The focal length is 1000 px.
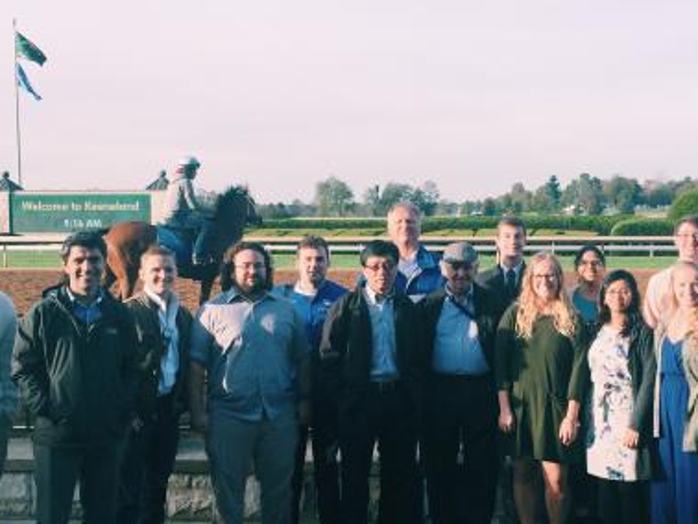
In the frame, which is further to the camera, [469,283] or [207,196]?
[207,196]

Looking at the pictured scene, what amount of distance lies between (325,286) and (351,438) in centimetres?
93

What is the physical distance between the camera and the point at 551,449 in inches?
190

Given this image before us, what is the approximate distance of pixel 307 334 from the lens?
5.34 meters

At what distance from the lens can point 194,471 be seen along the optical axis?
573cm

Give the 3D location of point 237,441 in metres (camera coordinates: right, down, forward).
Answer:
(-0.55, 0.90, 5.00)

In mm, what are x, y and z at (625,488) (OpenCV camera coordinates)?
(1336, 1096, 4757)

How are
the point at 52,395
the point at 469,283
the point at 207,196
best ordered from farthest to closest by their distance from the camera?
the point at 207,196, the point at 469,283, the point at 52,395

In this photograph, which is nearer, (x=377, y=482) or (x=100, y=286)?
(x=100, y=286)

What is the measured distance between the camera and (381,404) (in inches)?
198

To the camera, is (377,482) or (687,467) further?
(377,482)

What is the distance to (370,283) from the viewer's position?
512 cm

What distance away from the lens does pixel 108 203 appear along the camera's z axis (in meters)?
31.3

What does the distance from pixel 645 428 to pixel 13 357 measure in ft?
9.49

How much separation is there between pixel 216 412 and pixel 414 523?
128cm

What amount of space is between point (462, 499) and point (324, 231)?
3075 centimetres

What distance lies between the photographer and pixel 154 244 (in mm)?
5461

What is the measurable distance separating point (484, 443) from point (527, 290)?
83cm

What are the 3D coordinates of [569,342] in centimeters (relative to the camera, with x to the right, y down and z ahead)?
(108, 40, 485)

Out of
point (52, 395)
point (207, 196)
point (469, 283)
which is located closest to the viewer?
point (52, 395)

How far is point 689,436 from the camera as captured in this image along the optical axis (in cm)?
464

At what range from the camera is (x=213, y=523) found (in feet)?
18.2

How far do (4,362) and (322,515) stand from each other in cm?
189
